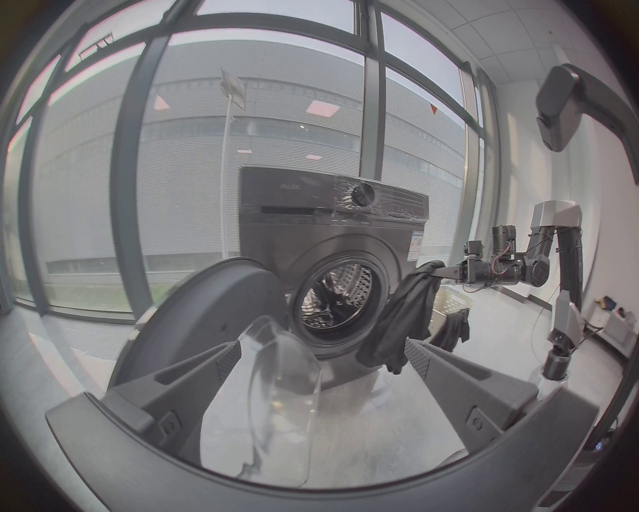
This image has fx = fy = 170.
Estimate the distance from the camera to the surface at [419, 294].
approx. 33.0cm
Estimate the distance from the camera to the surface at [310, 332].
approx. 54.4cm
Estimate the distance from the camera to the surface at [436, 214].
approx. 149.7cm
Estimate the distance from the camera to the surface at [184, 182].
approx. 76.1cm
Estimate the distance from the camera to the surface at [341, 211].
approx. 41.0cm
